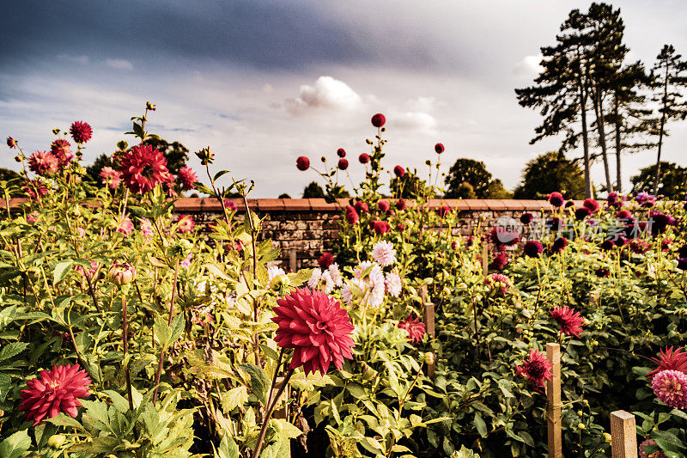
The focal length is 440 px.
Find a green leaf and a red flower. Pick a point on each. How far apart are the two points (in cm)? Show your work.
Green leaf: pixel (258, 381), depth ≈ 83.9 cm
Red flower: pixel (313, 330), depth ≈ 72.7 cm
Offset across the image ≈ 16.7 cm
Depth offset = 83.9 − 72.7 = 11.2 cm
Straight-line distance = √(offset across the image² + depth offset²) = √(16.7² + 11.2²) = 20.1 cm
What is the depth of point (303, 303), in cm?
74.9
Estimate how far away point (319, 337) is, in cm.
73.2
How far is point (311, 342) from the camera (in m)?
0.72
